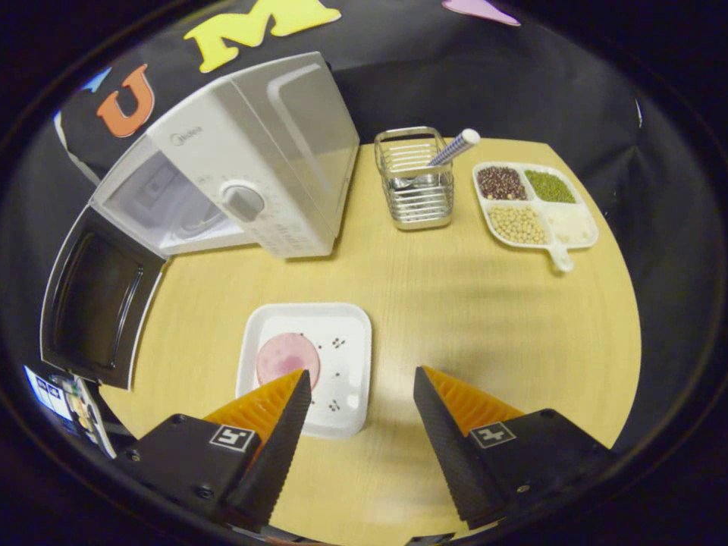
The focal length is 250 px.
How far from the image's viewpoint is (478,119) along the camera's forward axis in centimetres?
40.8

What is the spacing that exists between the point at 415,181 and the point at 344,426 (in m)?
0.318

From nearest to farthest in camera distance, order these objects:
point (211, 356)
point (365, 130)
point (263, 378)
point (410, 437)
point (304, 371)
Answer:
point (304, 371)
point (410, 437)
point (263, 378)
point (211, 356)
point (365, 130)

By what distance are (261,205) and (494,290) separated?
0.241 metres

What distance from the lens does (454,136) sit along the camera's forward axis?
46.8cm

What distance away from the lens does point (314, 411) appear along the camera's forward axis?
0.203 m

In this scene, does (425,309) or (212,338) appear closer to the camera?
(425,309)

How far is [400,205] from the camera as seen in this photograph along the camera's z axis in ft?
0.853

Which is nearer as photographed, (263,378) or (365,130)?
(263,378)

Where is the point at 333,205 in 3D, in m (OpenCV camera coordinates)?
(-0.035, -0.090, 0.273)

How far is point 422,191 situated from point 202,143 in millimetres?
238

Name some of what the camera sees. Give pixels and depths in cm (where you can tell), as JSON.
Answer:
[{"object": "wire metal basket", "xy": [414, 196]}, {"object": "counter", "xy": [470, 318], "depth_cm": 21.7}, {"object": "microwave oven", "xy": [250, 166], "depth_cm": 15.0}, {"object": "white square plastic plate", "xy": [338, 342], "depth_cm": 23.6}, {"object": "striped stick-like utensil", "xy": [455, 148], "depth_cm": 15.6}]

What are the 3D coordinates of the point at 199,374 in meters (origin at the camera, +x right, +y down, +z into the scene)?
(-0.225, 0.159, 0.253)

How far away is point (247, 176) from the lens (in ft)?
0.524

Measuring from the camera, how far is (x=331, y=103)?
0.900 ft

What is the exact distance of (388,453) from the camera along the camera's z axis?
0.543ft

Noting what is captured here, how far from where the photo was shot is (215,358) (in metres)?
0.261

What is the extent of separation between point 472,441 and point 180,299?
45.0 cm
